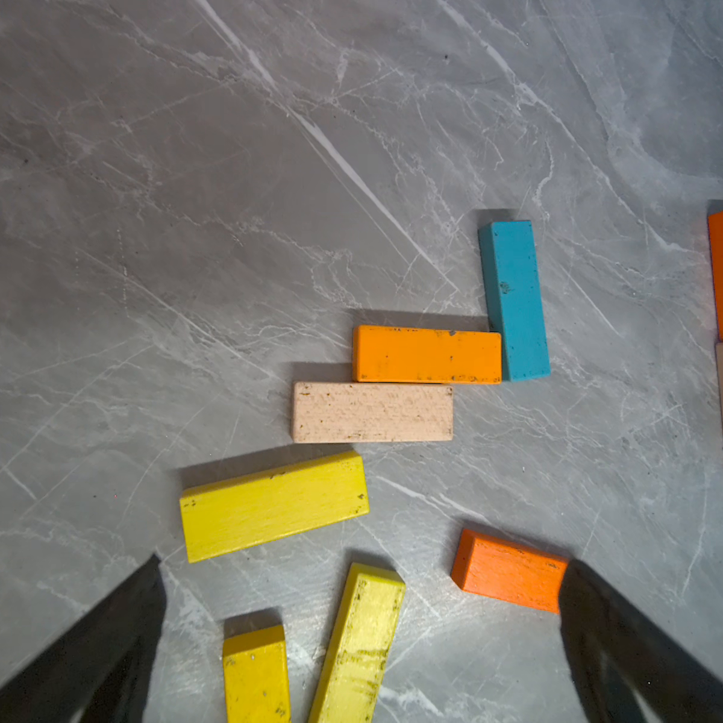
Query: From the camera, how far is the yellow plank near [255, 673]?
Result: 19.1cm
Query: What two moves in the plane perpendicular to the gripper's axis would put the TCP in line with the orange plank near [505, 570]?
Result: right 7.9cm, down 11.9cm
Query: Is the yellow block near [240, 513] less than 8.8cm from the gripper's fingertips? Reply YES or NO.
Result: NO
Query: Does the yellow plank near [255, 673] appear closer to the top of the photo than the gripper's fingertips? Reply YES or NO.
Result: NO
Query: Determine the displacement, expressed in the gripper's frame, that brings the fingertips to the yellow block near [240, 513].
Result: left 6.0cm, down 6.1cm, forward 7.7cm
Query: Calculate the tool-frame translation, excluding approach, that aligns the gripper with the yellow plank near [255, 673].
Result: left 5.2cm, down 12.4cm
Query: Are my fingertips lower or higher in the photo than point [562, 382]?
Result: lower
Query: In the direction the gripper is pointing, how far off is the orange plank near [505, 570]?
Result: 9.2cm
